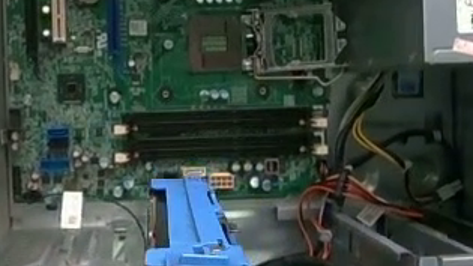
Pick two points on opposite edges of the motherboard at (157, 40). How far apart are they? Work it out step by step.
Actual size: about 25.2 cm
Endpoints: (8, 43), (341, 38)
Size in pixels = sqrt((341 - 8)^2 + (43 - 38)^2) = 333 px
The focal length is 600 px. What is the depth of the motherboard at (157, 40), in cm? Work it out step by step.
Depth = focal length * actual size / size in pixels = 600 * 25.2 / 333 = 45.4 cm
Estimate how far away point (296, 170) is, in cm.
46.7
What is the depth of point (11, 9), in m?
0.46
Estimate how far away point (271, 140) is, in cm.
46.1
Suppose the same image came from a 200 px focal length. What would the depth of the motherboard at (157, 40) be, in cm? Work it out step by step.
Depth = focal length * actual size / size in pixels = 200 * 25.2 / 333 = 15.1 cm
